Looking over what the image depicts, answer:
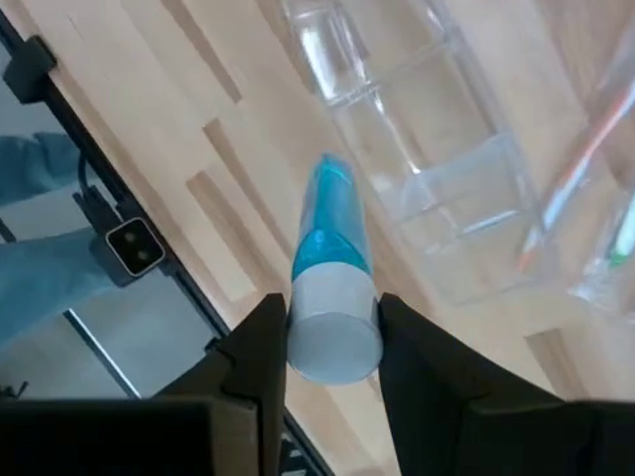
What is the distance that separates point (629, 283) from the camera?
11.14 inches

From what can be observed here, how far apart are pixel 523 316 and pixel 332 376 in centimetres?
26.1

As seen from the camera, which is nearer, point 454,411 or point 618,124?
point 454,411

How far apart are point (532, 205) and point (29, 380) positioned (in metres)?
2.49

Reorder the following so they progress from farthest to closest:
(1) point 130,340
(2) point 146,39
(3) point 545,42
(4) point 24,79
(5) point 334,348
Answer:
(1) point 130,340, (4) point 24,79, (2) point 146,39, (3) point 545,42, (5) point 334,348

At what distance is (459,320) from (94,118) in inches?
13.15

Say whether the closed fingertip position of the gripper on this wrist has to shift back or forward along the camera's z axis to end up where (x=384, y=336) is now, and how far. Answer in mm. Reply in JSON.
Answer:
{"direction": "back", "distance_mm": 18}

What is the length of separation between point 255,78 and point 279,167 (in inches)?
2.51

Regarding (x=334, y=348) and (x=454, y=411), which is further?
(x=334, y=348)

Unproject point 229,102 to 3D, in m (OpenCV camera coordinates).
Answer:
(-0.064, -0.098, 0.308)

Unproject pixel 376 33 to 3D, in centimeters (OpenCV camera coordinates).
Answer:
(3.5, -12.4, 26.3)

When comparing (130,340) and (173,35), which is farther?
(130,340)

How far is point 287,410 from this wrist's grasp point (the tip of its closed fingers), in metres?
0.35

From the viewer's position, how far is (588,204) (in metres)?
0.27

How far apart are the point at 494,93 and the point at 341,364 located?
0.22m

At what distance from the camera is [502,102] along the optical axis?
260 mm

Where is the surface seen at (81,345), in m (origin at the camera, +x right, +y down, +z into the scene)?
(-1.066, 0.487, 1.863)

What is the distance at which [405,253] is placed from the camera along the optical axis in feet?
1.04

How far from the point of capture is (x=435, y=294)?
0.32 meters

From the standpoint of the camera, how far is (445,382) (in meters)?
0.07

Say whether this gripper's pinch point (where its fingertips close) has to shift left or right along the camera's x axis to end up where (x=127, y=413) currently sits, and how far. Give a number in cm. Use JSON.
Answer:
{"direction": "left", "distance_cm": 1.9}

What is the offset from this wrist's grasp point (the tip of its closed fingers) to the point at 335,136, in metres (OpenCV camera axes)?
(0.008, -0.089, 0.188)

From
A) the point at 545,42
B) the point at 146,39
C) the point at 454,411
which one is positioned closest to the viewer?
the point at 454,411

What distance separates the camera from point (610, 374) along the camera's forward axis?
0.31 metres

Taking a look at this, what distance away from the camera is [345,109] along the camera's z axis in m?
0.29

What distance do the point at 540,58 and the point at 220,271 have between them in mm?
278

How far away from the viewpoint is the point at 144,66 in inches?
12.38
